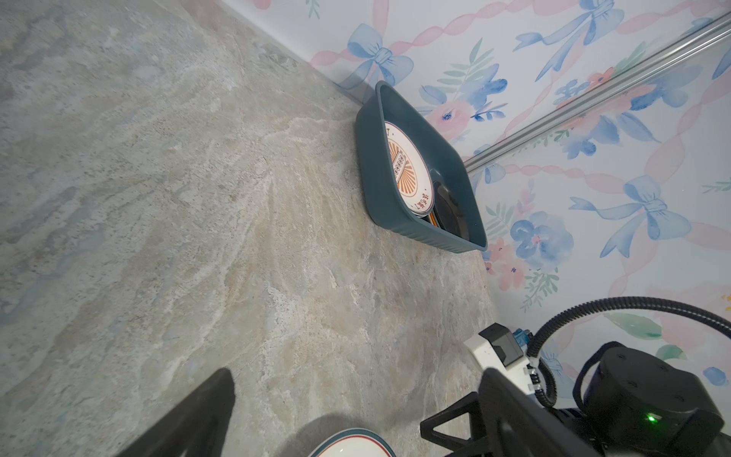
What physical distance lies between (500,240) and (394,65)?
56.9 cm

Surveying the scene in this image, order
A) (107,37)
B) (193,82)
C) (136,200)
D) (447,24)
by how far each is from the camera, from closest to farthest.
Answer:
1. (136,200)
2. (107,37)
3. (193,82)
4. (447,24)

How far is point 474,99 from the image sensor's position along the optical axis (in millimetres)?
614

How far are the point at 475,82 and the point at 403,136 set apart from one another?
0.222m

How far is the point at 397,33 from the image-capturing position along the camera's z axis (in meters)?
0.439

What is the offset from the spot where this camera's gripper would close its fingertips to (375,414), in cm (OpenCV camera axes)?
(1.9, 14.0, 19.7)

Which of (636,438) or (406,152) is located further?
(406,152)

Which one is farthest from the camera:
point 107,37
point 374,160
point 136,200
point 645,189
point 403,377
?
point 645,189

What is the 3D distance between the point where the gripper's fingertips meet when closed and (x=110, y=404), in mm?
164

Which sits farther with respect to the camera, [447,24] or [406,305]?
[447,24]

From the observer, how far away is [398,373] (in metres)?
0.338

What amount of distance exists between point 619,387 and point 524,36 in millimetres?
556

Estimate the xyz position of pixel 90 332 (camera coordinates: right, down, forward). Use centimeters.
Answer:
(-16.4, 5.6, 15.5)

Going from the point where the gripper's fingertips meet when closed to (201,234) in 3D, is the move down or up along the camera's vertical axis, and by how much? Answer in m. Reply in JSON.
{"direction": "up", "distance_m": 0.051}

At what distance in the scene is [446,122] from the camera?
0.665m

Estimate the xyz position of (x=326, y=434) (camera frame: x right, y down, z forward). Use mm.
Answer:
(-31, 176, 241)

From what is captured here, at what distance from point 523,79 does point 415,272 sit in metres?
0.499

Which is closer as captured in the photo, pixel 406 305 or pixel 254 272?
pixel 254 272

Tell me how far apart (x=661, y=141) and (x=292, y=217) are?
2.728 ft

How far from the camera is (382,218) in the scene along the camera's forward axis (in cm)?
38.1

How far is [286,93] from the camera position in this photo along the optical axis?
0.357m

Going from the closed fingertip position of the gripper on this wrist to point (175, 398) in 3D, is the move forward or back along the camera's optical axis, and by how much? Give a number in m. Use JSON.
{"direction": "forward", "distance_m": 0.079}

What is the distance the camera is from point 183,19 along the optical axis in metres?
0.275

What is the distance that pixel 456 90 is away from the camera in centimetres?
57.9

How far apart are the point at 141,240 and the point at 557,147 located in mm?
912

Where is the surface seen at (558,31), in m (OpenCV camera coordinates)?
(0.382, -0.366, 0.491)

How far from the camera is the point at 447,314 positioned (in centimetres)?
48.5
